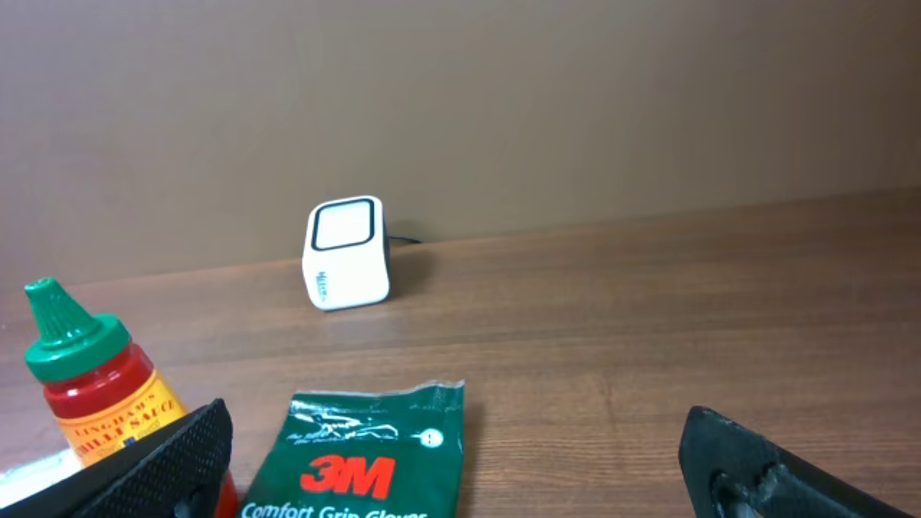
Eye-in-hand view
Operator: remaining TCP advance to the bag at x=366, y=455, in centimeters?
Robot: Approximately 15.3 centimeters
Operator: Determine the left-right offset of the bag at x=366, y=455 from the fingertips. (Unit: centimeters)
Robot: Left 6.0 centimeters
